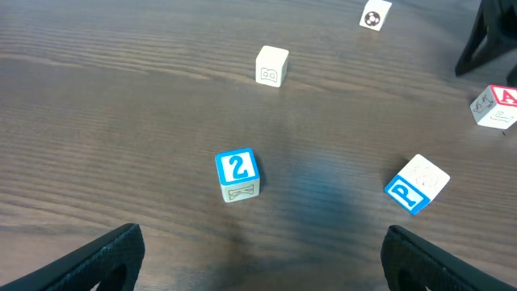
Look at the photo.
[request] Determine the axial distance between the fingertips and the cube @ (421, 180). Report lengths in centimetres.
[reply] 9.7 centimetres
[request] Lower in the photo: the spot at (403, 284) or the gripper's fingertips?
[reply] the spot at (403, 284)
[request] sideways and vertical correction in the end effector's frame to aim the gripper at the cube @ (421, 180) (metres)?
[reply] right 0.124 metres; down 0.040 metres
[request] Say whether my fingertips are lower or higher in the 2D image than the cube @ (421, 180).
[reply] lower
